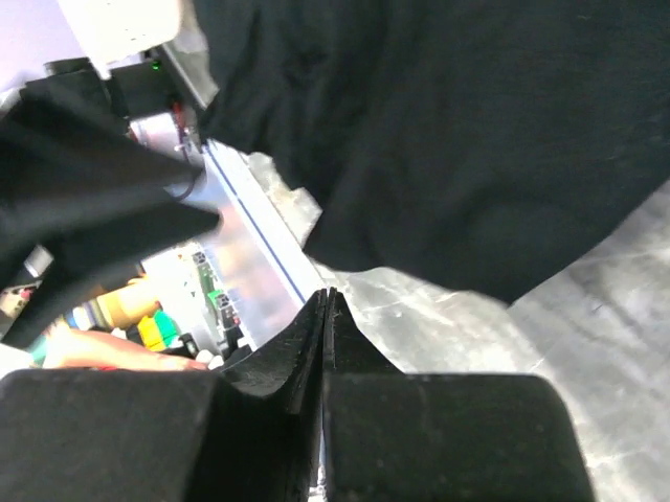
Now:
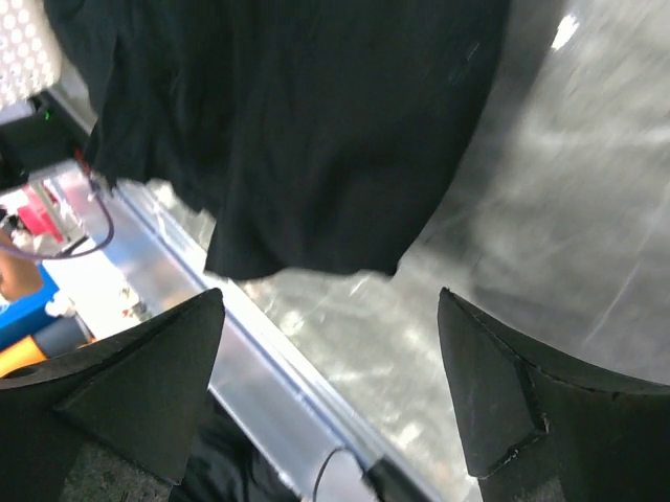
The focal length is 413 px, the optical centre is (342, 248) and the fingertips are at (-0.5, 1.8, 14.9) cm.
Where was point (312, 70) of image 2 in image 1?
[480, 90]
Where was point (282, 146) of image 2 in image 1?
[423, 157]
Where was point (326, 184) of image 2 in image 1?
[469, 204]
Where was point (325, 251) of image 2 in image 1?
[440, 265]
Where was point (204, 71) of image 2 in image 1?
[352, 65]
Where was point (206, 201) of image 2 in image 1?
[313, 186]
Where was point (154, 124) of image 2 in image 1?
[274, 103]
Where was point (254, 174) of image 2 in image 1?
[385, 176]
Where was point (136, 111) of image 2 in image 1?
[258, 86]
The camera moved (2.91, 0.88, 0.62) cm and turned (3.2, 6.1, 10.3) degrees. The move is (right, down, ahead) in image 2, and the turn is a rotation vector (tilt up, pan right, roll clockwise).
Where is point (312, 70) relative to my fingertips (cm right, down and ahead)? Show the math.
In image 1: (480, 90)
Lens distortion: small
Without the rotation = (480, 90) rotated by (-3.2, -6.1, -10.3) degrees = (404, 102)
Parallax in x = 404 − 312 = 92 px
Pixels from centre = 404 − 342 = 62 px
Depth = (focal length × move right − pixels from centre × move ahead) / parallax = (413 × 2.91 − 62 × 0.62) / 92 = (1201.83 − 38.44) / 92 = 1163.39 / 92 = 12.6 cm
Right of the camera = (x − centre x) × depth / focal length = (312 − 342) × 12.6 / 413 = -0.9 cm
Down from the camera = (y − centre y) × depth / focal length = (70 − 248) × 12.6 / 413 = -5.4 cm
From the fingertips = (right, down, depth) − fingertips = (-0.9, -5.4, 12.6) − (-0.5, 1.8, 14.9) = (-0.4, -7.2, -2.3) cm
Is that point where the fingertips would close? no
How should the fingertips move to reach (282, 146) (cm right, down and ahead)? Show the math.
In image 1: (423, 157)
Lens distortion: small
Without the rotation = (423, 157) rotated by (-3.2, -6.1, -10.3) degrees = (363, 173)
Parallax in x = 363 − 282 = 81 px
Pixels from centre = 363 − 342 = 21 px
Depth = (focal length × move right − pixels from centre × move ahead) / parallax = (413 × 2.91 − 21 × 0.62) / 81 = (1201.83 − 13.02) / 81 = 1188.81 / 81 = 14.7 cm
Right of the camera = (x − centre x) × depth / focal length = (282 − 342) × 14.7 / 413 = -2.1 cm
Down from the camera = (y − centre y) × depth / focal length = (146 − 248) × 14.7 / 413 = -3.6 cm
From the fingertips = (right, down, depth) − fingertips = (-2.1, -3.6, 14.7) − (-0.5, 1.8, 14.9) = (-1.6, -5.4, -0.2) cm
Is that point where the fingertips would close? no
